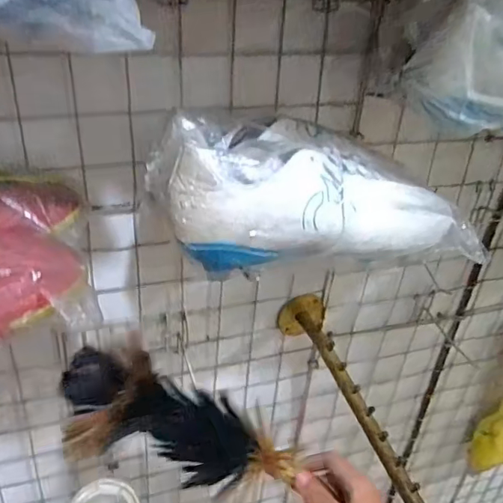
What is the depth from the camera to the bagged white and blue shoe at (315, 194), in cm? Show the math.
Opposite edges: (154, 197), (445, 199)
Actual size across the line of sight ≈ 24.8 cm
Apparent size = sqrt((445 - 154)^2 + (199 - 197)^2) = 291 px
Focal length ≈ 520 px
Distance from the camera = focal length * actual size / apparent size = 520 * 24.8 / 291 = 44.3 cm
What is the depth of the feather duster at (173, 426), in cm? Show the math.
Opposite edges: (63, 392), (299, 456)
Actual size across the line of sight ≈ 20.6 cm
Apparent size = sqrt((299 - 63)^2 + (456 - 392)^2) = 245 px
Distance from the camera = focal length * actual size / apparent size = 520 * 20.6 / 245 = 43.7 cm
